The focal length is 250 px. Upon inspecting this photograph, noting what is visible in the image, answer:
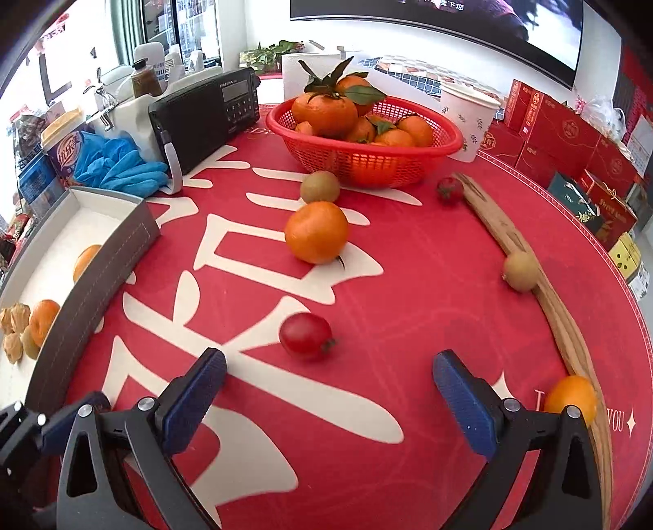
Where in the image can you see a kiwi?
[319,186]

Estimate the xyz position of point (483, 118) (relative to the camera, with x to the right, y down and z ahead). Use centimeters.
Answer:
(16.1, -16.7, 18.7)

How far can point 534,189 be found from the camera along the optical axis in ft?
0.736

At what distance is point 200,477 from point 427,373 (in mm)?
121

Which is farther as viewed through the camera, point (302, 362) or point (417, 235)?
point (417, 235)

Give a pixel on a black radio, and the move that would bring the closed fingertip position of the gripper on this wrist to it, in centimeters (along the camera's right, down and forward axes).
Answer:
(204,118), offset (-13.2, -20.5, 7.3)

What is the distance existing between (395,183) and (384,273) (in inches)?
3.18

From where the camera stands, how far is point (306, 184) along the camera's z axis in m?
0.166

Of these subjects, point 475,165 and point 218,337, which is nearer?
point 218,337

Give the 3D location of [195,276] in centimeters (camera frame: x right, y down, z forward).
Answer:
(-8.4, -0.2, 14.2)

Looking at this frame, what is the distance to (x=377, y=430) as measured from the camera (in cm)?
9.5

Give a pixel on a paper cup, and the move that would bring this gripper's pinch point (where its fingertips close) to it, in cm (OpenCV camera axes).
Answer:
[469, 118], offset (14.4, -20.2, 6.2)

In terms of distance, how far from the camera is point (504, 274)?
0.135 m

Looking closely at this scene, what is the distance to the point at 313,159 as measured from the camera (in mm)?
168

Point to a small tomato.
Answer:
[450, 188]

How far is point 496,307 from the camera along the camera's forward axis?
131mm

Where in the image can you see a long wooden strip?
[547, 294]

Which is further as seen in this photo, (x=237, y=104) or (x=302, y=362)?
(x=237, y=104)

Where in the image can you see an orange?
(570, 400)

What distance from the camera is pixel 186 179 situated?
21.1 cm

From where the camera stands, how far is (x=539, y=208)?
0.659 ft

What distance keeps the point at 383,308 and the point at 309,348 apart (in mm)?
48

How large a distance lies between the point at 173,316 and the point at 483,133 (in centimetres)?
32.6
